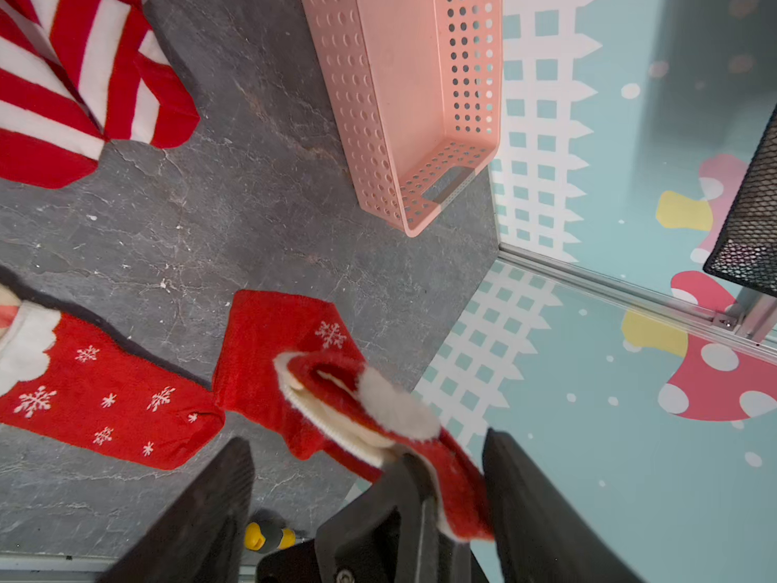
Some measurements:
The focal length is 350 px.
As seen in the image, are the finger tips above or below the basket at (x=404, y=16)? below
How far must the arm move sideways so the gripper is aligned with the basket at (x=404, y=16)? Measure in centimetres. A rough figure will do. right 4 centimetres
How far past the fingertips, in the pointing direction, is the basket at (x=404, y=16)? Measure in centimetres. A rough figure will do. roughly 40 centimetres
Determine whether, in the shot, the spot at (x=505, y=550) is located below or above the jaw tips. below
